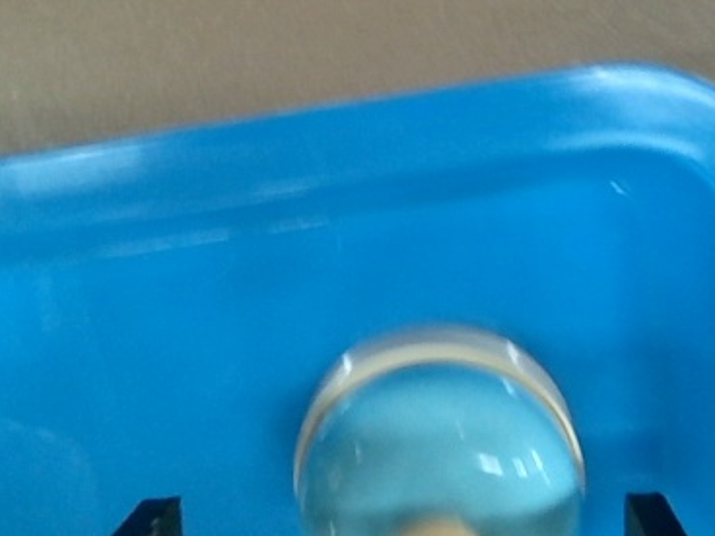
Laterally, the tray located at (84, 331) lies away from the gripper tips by 3 inches to the left.
